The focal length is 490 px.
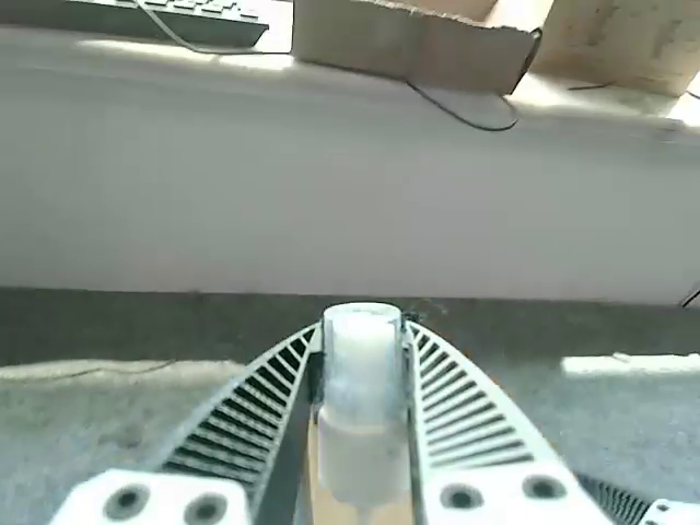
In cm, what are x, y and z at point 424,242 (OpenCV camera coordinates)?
(8.5, -2.1, 55.4)

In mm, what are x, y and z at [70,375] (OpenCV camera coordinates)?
(-251, 103, 447)

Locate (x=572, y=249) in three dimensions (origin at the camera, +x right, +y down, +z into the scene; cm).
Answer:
(26.8, -1.4, 59.5)

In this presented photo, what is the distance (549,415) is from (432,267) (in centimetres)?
19.8

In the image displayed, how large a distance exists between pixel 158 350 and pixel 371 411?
0.41 metres

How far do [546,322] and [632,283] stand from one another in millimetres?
140

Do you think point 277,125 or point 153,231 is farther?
point 153,231

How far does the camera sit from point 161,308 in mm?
523

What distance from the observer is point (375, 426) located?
0.12m

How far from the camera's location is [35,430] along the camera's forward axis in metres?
0.40

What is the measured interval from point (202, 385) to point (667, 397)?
0.50 meters

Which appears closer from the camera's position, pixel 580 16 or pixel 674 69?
pixel 580 16

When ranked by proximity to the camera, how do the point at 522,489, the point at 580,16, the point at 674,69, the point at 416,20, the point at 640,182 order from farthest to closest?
the point at 640,182 > the point at 674,69 > the point at 580,16 > the point at 416,20 > the point at 522,489

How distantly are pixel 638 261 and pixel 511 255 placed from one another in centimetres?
17.7

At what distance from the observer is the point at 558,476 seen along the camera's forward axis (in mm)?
76

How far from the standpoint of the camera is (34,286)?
514 millimetres

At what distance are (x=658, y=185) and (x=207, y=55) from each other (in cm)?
48.5

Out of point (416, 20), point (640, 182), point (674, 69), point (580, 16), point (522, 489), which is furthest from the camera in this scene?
point (640, 182)

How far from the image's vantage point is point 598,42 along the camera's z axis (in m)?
0.46

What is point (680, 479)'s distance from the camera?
47.5 centimetres

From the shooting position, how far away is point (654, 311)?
2.208 ft

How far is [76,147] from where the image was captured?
0.43m

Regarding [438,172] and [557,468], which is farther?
[438,172]
